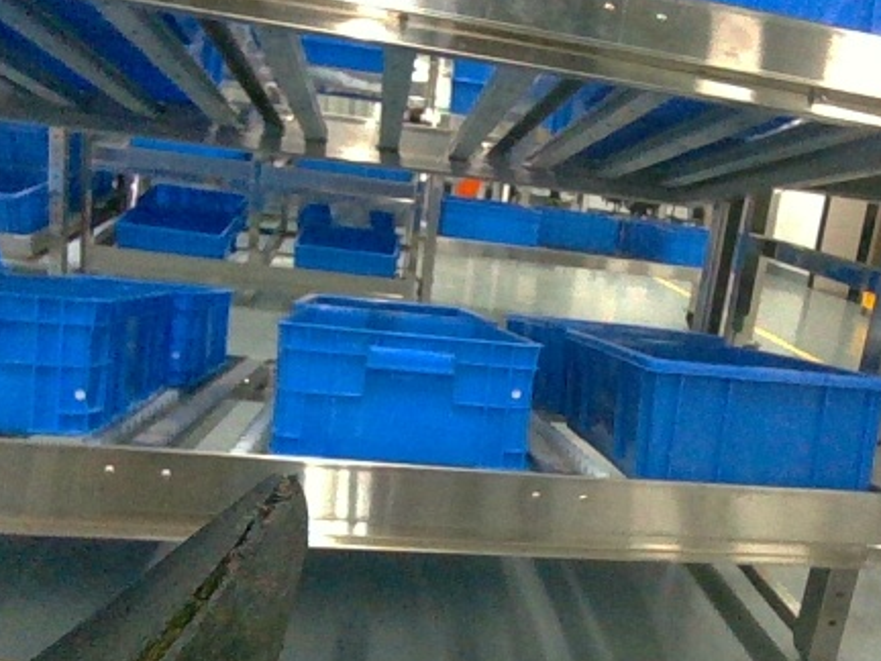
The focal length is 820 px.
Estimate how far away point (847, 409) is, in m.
1.11
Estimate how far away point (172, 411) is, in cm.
126.4
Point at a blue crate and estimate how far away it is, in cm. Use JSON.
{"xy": [364, 362], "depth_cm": 96.2}
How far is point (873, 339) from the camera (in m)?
1.16
